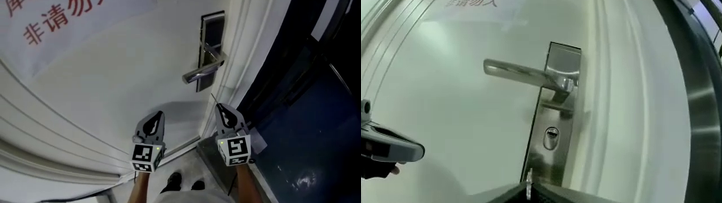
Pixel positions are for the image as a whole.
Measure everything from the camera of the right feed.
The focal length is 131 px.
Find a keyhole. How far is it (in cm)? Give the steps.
Position in the image: (550, 135)
Edge pixels: (551, 127), (551, 149)
Apparent size = 149 - 127 = 22 px
Physical size ≈ 3.7 cm
Depth = focal length * physical size / apparent size = 131 * 3.7 / 22 = 22.0 cm
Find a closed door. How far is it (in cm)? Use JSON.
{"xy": [423, 93], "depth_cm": 23.3}
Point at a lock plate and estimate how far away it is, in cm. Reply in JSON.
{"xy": [563, 59], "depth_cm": 24.9}
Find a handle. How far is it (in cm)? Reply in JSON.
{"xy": [520, 72], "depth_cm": 17.2}
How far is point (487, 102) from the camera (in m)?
0.24
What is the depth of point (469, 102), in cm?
23.6
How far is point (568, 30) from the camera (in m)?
0.27
